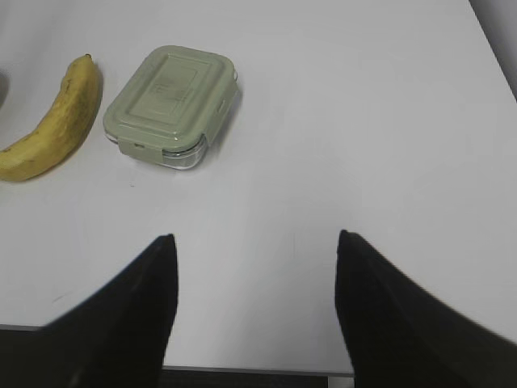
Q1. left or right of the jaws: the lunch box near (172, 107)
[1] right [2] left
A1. 2

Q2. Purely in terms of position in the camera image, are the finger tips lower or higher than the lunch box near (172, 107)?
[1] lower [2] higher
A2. 1

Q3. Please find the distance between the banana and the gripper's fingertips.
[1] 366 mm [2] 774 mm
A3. 1

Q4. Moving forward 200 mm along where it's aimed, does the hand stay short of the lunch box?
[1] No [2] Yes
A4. 2

